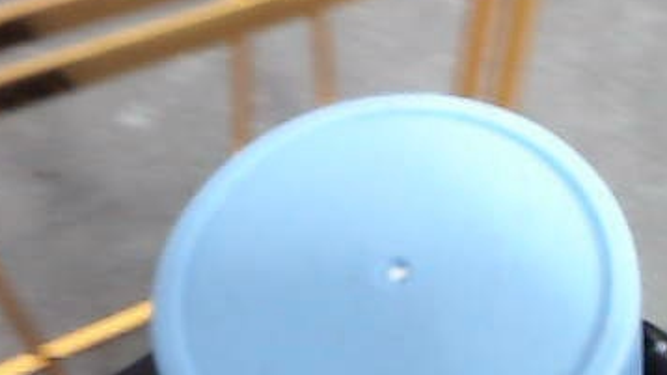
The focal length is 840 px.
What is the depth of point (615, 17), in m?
0.390
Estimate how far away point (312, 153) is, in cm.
10.5
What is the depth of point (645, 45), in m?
0.379
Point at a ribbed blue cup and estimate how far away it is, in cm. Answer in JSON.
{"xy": [397, 331], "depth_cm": 8.8}
